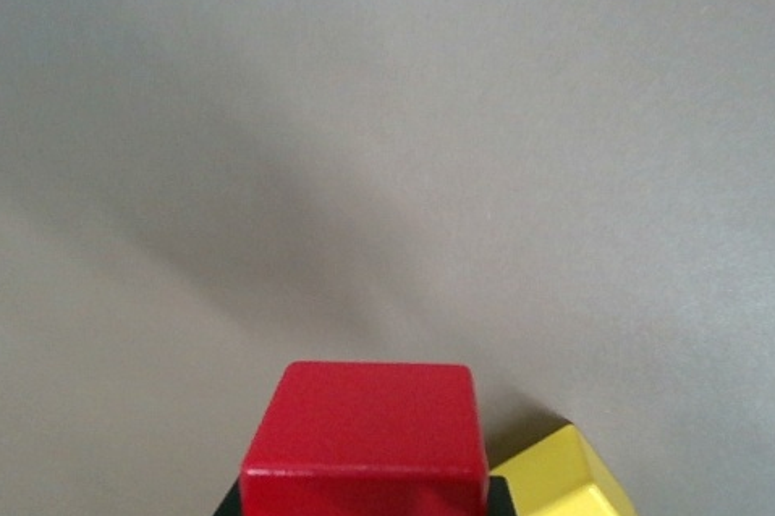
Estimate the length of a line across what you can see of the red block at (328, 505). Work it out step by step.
Real span ≈ 4.9 cm
Endpoints: (241, 503), (486, 509)
Span in pixels = √((486 − 241)² + (509 − 503)²) = 245 px
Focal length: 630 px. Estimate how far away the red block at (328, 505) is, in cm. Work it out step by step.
Distance from the camera = focal length × real span / span in pixels = 630 × 4.9 / 245 = 12.6 cm
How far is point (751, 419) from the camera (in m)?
0.27
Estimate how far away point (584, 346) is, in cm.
27.2
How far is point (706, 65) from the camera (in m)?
0.24
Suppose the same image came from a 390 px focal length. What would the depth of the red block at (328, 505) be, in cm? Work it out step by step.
Distance from the camera = focal length × real span / span in pixels = 390 × 4.9 / 245 = 7.8 cm
